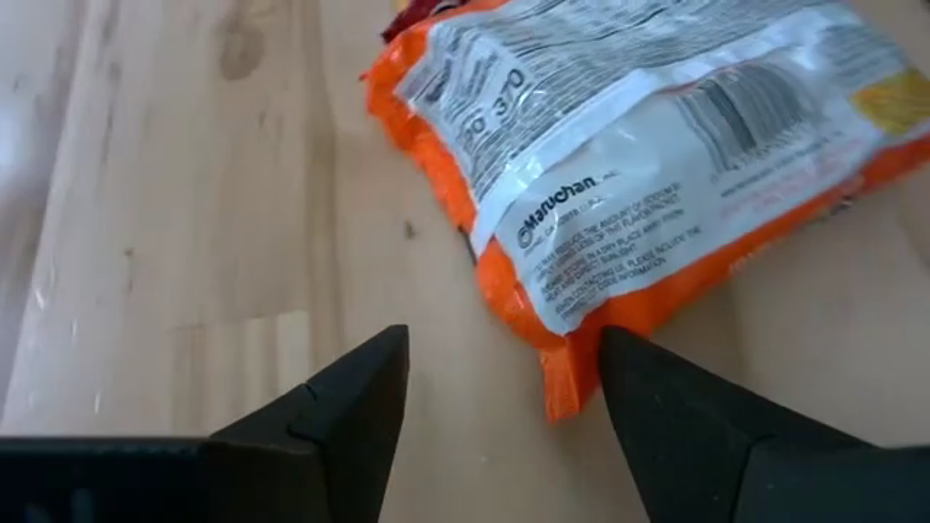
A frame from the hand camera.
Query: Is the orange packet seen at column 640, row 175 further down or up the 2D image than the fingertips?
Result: up
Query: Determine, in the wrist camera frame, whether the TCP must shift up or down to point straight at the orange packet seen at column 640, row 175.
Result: up
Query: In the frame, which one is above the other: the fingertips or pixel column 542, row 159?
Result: pixel column 542, row 159
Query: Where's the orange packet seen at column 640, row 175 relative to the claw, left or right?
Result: right
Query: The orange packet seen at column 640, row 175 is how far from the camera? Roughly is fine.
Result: approx. 10 cm
